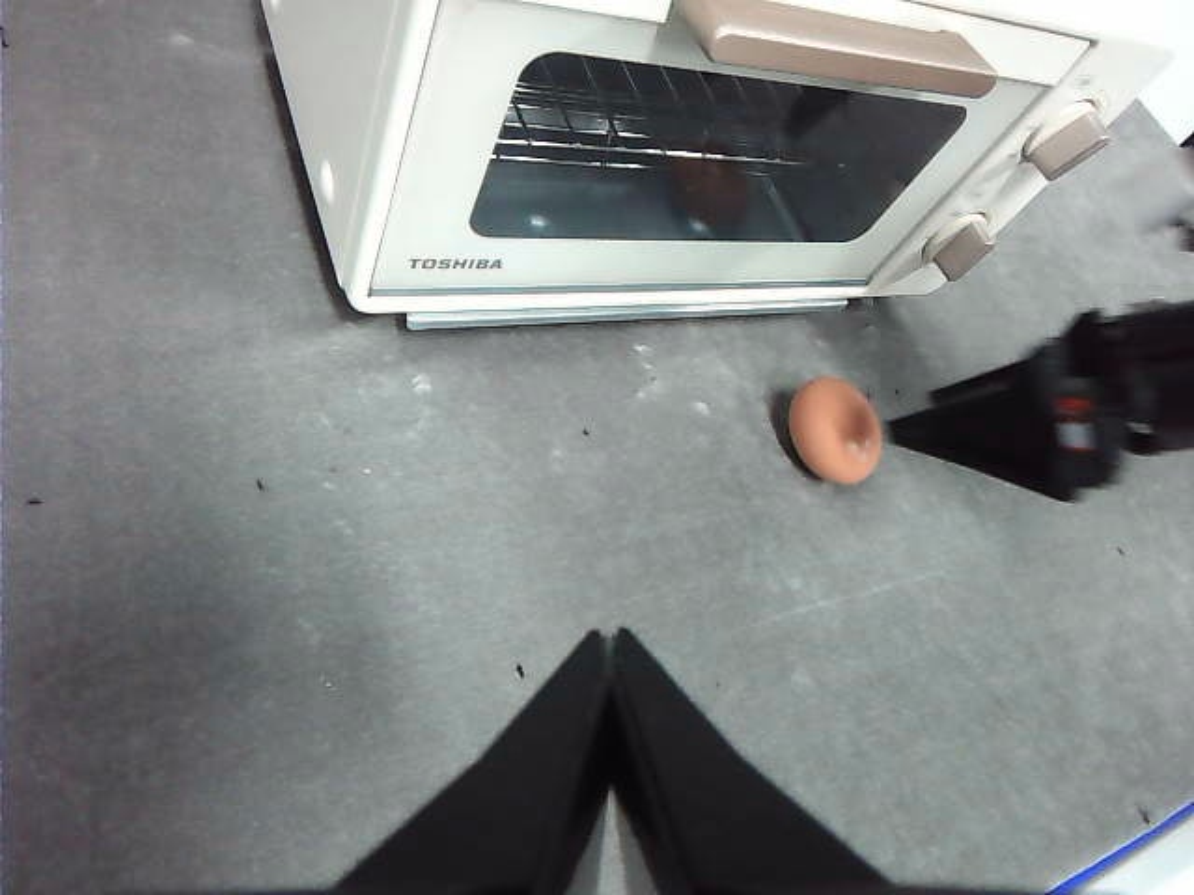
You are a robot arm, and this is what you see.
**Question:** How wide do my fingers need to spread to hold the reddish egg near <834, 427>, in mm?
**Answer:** My estimate is 51 mm.

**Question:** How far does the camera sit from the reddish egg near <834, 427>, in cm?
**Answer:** It's about 44.3 cm away.

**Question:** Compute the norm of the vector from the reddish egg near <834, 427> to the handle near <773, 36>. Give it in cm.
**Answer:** Around 21.7 cm.

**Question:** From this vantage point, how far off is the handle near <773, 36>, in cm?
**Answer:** The depth is 27.7 cm.

